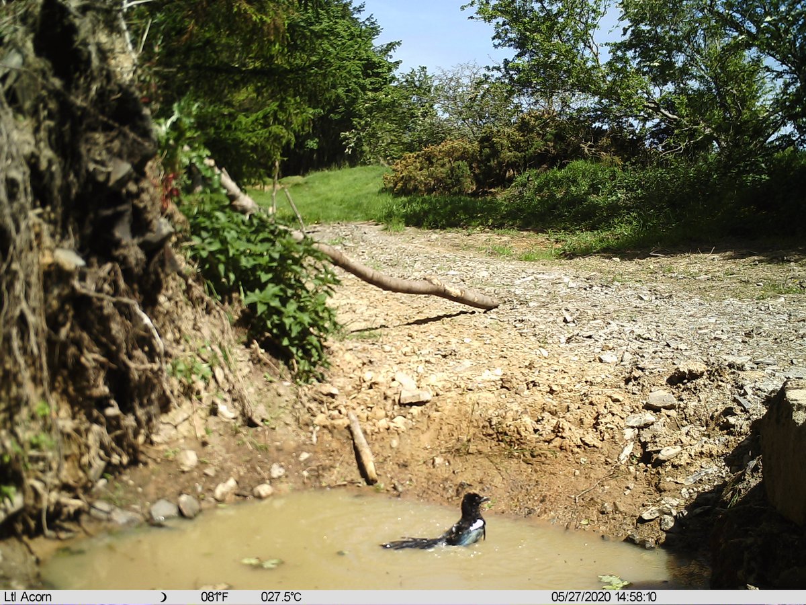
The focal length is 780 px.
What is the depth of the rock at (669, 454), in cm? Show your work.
Edges: (656, 458), (681, 448)
Real size ≈ 19.2 cm
Size in the image = √((681 - 656)² + (458 - 448)²) = 27 px
Depth = focal length × real size / size in the image = 780 × 19.2 / 27 = 554.7 cm
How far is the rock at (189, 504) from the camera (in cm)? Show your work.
Edges: (189, 494), (189, 518)
Real size ≈ 15.1 cm
Size in the image = 518 - 494 = 24 px
Depth = focal length × real size / size in the image = 780 × 15.1 / 24 = 490.8 cm
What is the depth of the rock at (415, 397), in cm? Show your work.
Edges: (398, 397), (432, 396)
Real size ≈ 27.7 cm
Size in the image = √((432 - 398)² + (397 - 396)²) = 34 px
Depth = focal length × real size / size in the image = 780 × 27.7 / 34 = 635.5 cm
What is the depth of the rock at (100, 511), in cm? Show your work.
Edges: (90, 506), (111, 514)
Real size ≈ 12.9 cm
Size in the image = √((111 - 90)² + (514 - 506)²) = 22 px
Depth = focal length × real size / size in the image = 780 × 12.9 / 22 = 457.4 cm
